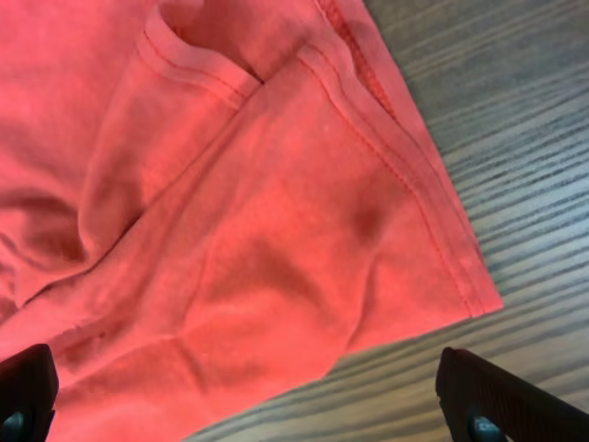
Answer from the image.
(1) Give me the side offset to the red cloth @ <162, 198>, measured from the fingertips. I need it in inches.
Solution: 1.7 in to the left
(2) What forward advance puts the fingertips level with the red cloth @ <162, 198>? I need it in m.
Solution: roughly 0.096 m
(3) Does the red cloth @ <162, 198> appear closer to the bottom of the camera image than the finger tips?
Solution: no
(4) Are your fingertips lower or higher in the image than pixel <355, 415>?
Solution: higher
